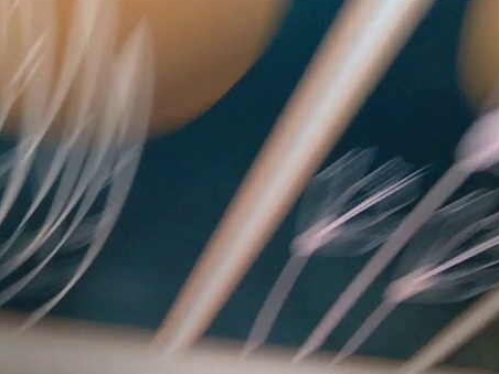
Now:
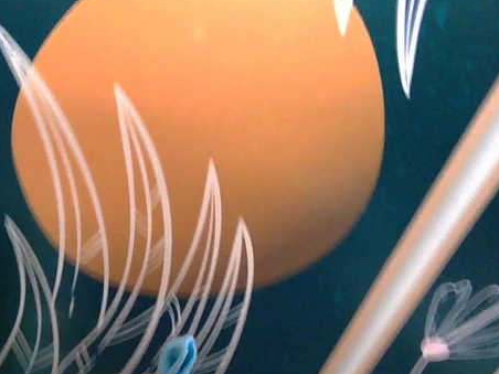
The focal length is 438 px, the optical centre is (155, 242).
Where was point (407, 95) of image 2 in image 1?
out of view
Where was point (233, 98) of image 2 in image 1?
out of view
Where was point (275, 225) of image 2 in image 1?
[177, 41]
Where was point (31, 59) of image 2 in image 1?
out of view
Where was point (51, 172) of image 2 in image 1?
out of view
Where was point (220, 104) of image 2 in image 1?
out of view
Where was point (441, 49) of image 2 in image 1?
out of view
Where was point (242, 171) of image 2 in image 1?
out of view
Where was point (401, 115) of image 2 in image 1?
out of view
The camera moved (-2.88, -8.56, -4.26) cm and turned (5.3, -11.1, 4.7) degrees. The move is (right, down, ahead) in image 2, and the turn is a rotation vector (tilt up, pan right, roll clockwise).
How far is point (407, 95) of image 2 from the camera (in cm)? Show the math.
Same point in image 1: out of view, so can't triangulate
Estimated depth ≈ 25.3 cm
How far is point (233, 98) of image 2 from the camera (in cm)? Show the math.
Same point in image 1: out of view, so can't triangulate
Estimated depth ≈ 25.0 cm
